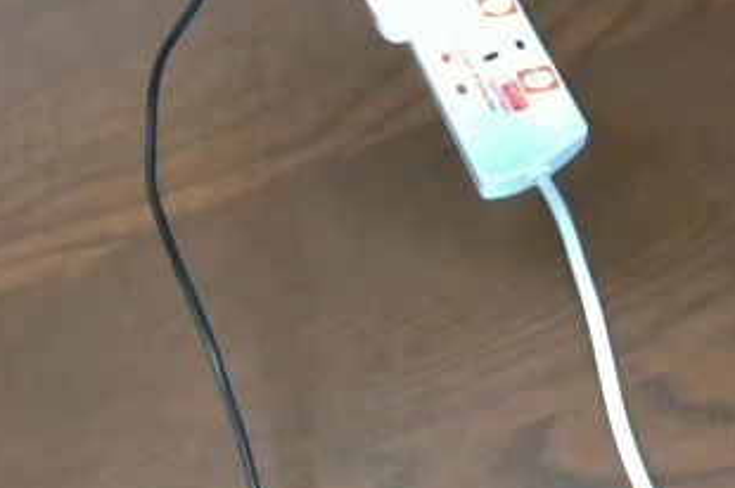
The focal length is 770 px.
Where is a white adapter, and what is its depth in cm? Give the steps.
Location: (442, 1)
Opposite edges: (417, 62), (520, 4)
Apparent span = √((520 - 417)² + (62 - 4)²) = 118 px
True span ≈ 6.7 cm
Distance from the camera = focal length × true span / apparent span = 770 × 6.7 / 118 = 43.7 cm
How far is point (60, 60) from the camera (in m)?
0.515
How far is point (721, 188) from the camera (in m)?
0.400
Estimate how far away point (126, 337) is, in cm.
44.2
